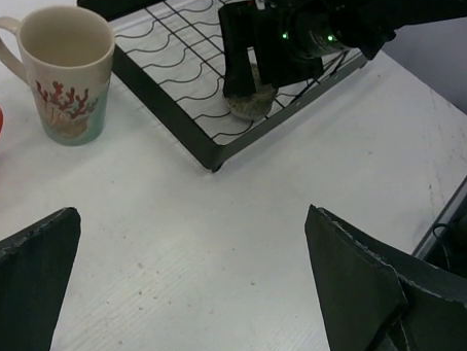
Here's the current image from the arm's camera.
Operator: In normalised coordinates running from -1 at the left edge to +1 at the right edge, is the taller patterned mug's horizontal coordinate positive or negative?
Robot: negative
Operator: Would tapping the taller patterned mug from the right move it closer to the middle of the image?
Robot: no
